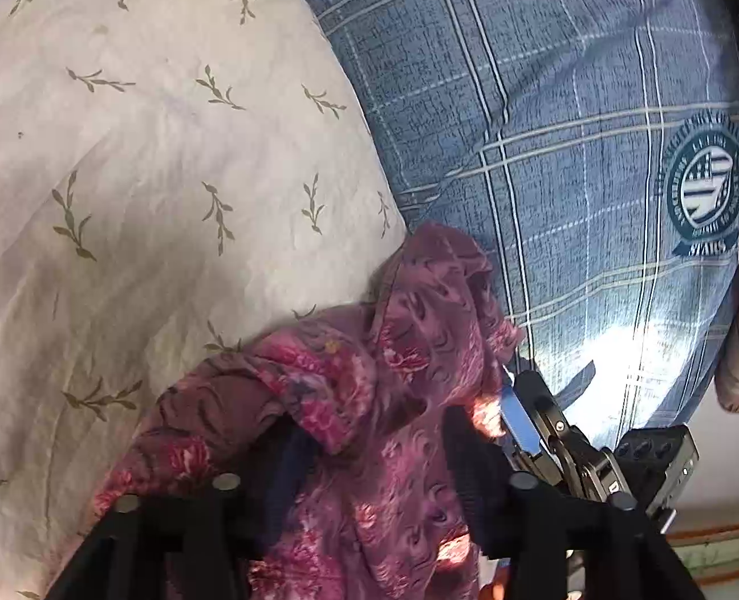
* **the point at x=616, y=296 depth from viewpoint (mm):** 273
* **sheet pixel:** x=135, y=178
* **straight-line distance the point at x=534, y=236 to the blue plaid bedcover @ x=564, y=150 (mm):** 69
